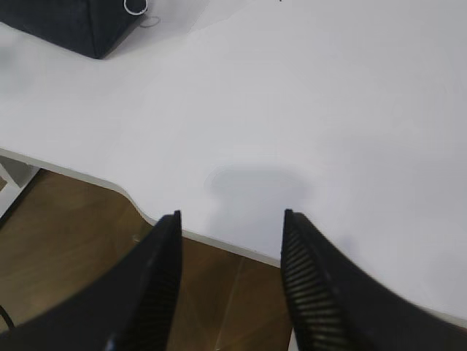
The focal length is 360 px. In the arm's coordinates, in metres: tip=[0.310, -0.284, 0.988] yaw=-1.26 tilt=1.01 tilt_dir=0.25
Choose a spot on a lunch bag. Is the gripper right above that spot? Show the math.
Lunch bag: pixel (74, 25)
Going straight down, the gripper lands at: (205, 329)
Error right in the image ≈ -0.166 m
Error up in the image ≈ 0.336 m
Image right, in the arm's axes = (cos(yaw), sin(yaw)) = (cos(-1.26), sin(-1.26)) = (0.306, -0.952)
Image up, in the arm's axes = (-sin(yaw), cos(yaw)) = (0.952, 0.306)
Move = error right × image right + error up × image up = -0.166 × (0.306, -0.952) + 0.336 × (0.952, 0.306) = (0.269, 0.261) m
New position = tip + move = (0.310, -0.284) + (0.269, 0.261) = (0.579, -0.023) m
Distance to move = √(0.269² + 0.261²) = 0.375 m
Lined up (within 0.02 m)? 0.375 ≥ 0.02, so no
